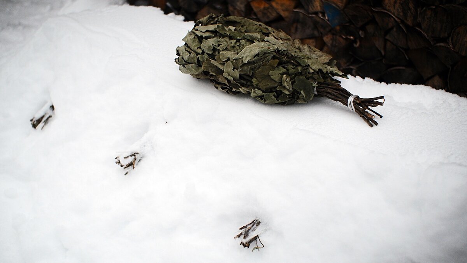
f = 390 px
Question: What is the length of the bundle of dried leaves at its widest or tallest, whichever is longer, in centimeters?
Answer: 52.1 cm

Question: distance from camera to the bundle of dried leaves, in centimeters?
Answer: 93.3 cm

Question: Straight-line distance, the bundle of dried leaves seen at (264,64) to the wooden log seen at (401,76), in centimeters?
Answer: 43.0 cm

